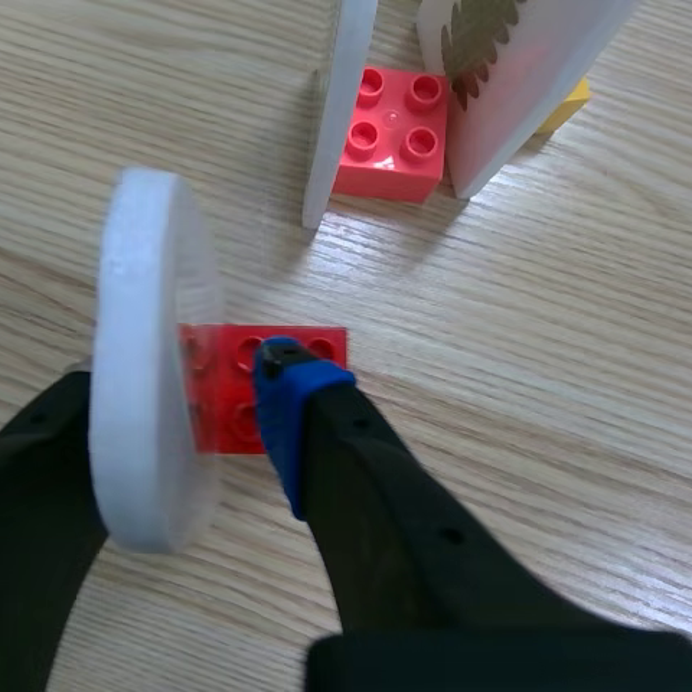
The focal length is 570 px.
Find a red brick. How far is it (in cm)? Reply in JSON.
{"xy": [394, 133], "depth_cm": 16.2}
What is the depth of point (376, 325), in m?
0.17
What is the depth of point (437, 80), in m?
0.16
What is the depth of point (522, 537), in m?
0.17
